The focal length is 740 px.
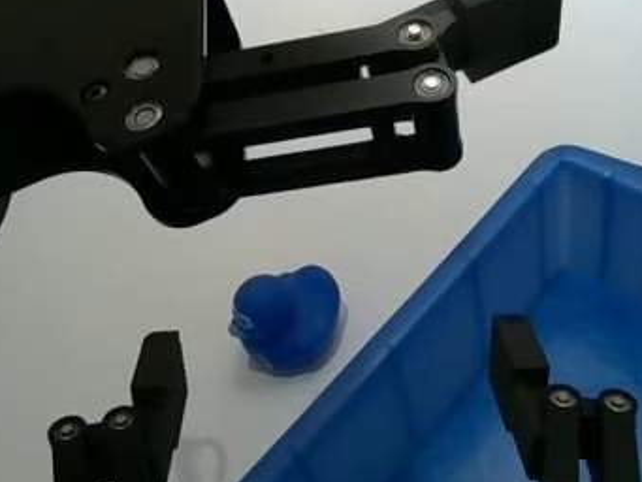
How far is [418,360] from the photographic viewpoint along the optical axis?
0.278 m

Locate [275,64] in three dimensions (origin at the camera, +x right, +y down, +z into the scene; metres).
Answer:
(-0.007, -0.027, 0.113)

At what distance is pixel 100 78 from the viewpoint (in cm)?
11.1

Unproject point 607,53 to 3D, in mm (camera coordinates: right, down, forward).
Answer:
(176, -115, 447)

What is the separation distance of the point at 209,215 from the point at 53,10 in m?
0.043

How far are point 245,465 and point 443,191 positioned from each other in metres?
0.177

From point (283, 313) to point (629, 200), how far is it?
151mm

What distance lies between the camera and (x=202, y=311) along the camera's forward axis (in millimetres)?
387

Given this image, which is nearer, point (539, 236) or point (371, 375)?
point (371, 375)

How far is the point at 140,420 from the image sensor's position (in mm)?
153

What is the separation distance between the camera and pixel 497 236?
0.936ft

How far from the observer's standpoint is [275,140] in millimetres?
115

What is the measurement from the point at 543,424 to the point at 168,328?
0.261 meters

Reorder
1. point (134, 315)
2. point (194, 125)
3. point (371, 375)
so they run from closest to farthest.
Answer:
1. point (194, 125)
2. point (371, 375)
3. point (134, 315)

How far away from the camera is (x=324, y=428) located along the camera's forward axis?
0.251 m

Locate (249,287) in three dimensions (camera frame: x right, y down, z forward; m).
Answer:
(-0.031, 0.020, 0.329)

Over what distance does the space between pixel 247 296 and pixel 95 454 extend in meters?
0.178

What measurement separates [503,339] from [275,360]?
18.5 centimetres

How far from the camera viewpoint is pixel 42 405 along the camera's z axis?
0.369 m

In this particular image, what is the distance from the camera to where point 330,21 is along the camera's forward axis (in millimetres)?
530

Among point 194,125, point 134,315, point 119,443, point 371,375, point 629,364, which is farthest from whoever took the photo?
point 134,315

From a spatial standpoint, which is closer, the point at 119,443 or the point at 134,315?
the point at 119,443

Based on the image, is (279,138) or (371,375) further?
(371,375)
